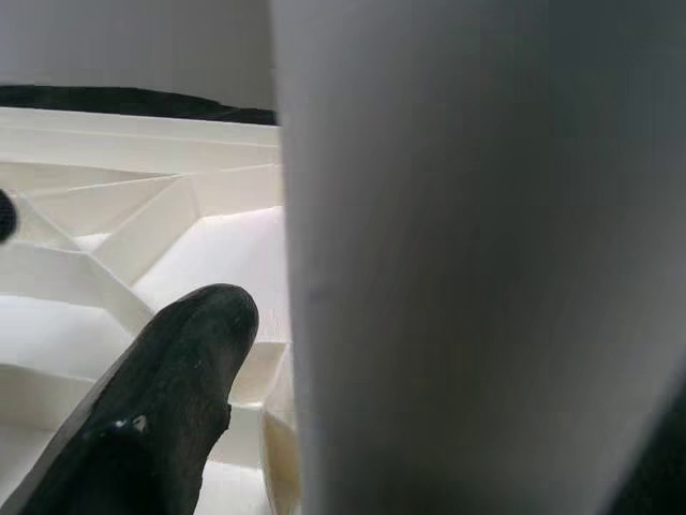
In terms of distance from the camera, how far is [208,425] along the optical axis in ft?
0.24

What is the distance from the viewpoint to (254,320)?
0.329ft

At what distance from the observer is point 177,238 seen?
28.8 centimetres

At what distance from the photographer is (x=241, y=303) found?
0.308 ft

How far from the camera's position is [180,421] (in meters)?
0.06

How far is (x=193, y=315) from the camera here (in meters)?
0.08

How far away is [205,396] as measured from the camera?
0.07 meters

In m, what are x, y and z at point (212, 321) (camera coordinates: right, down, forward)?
(-0.024, 0.013, 0.080)

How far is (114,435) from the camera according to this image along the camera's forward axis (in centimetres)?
5.6

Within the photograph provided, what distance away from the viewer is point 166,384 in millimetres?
62
